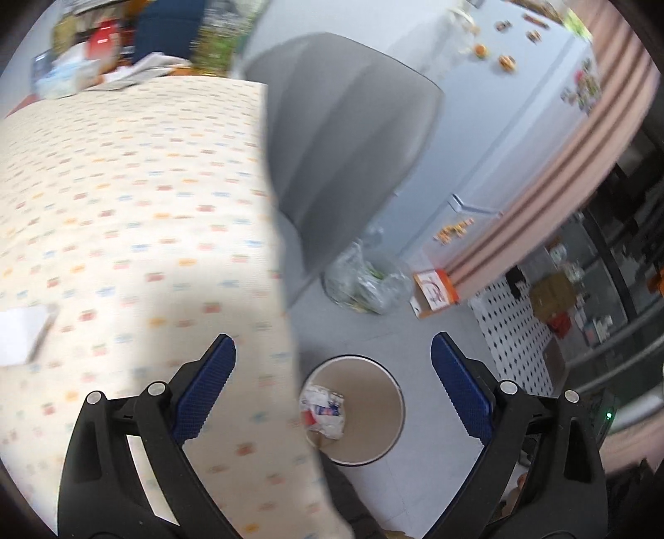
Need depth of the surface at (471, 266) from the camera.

Approximately 123.9 cm

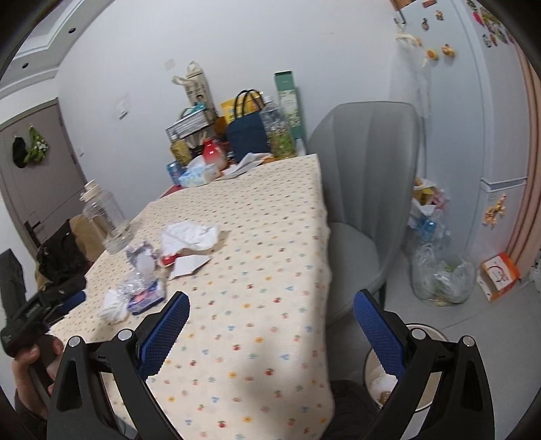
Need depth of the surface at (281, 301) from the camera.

Approximately 23.4 cm

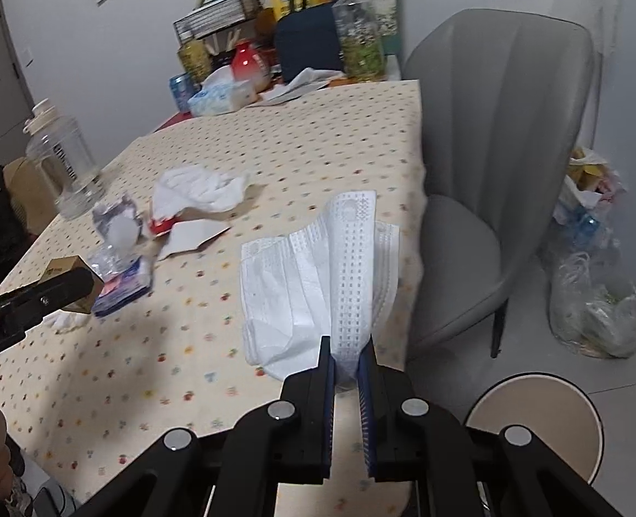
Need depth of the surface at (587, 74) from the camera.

Approximately 33.1 cm

